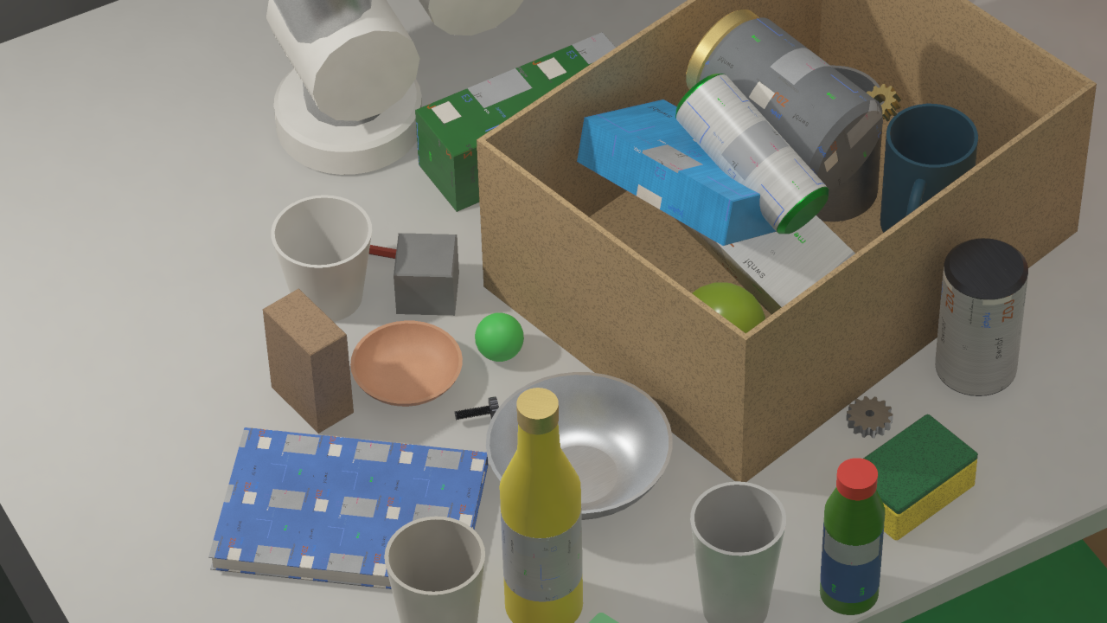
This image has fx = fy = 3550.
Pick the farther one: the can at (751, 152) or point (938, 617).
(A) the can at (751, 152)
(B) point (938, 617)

B

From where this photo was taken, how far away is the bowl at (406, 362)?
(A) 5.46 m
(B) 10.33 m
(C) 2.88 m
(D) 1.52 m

C

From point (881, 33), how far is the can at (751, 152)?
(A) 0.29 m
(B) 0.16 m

A

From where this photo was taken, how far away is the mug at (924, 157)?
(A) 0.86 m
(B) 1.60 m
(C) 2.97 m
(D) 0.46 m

C

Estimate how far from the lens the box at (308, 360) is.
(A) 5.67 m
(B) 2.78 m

B

